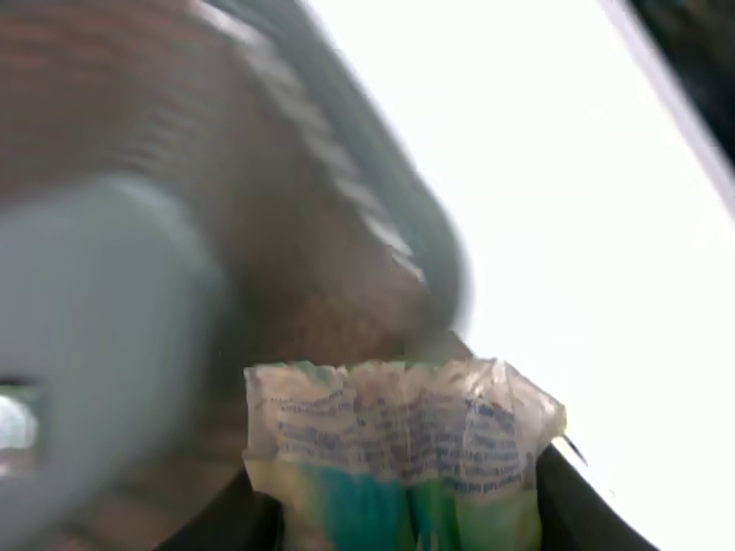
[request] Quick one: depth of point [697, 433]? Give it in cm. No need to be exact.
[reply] ~58 cm.
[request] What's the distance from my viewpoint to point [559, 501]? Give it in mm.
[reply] ~61 mm.
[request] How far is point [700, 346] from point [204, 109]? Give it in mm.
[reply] ~555 mm.
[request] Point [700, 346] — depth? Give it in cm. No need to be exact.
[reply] ~52 cm.
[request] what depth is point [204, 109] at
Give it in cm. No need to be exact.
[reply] ~41 cm.
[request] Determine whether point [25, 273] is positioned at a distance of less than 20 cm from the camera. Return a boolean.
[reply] False
